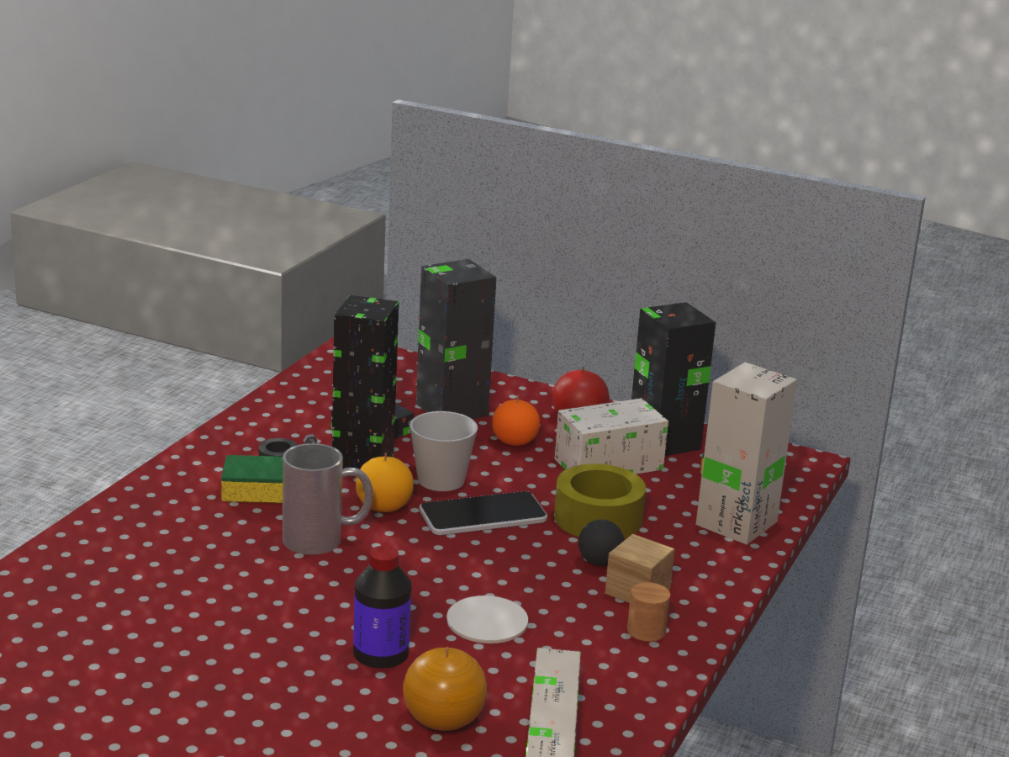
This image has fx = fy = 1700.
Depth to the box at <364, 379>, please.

Around 211cm

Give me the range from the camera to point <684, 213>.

Around 246cm

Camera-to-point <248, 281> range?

Around 382cm

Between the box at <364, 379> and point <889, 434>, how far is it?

Around 195cm

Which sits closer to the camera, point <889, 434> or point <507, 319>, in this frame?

Point <507, 319>

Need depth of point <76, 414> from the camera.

Around 363cm

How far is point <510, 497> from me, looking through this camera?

Around 212cm

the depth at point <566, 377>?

Around 232cm

